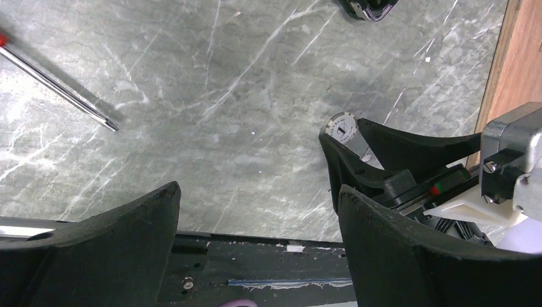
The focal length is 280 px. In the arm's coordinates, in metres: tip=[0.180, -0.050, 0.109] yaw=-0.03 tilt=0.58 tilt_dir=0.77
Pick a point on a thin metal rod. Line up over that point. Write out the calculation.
Thin metal rod: at (61, 88)
Where the gripper would land: (212, 123)
Offset right in the picture ≈ -0.097 m
Offset up in the picture ≈ 0.040 m
Picture right, in the arm's axes = (cos(yaw), sin(yaw)) = (cos(-0.03), sin(-0.03)) = (1.000, -0.030)
Picture up, in the arm's axes = (-sin(yaw), cos(yaw)) = (0.030, 1.000)
Move = offset right × picture right + offset up × picture up = -0.097 × (1.000, -0.030) + 0.040 × (0.030, 1.000) = (-0.096, 0.043) m
Goal = tip + move = (0.180, -0.050) + (-0.096, 0.043) = (0.084, -0.007) m
Length of the move = √((-0.096)² + 0.043²) = 0.105 m
Already lined up (within 0.02 m)? 0.105 ≥ 0.02, so no
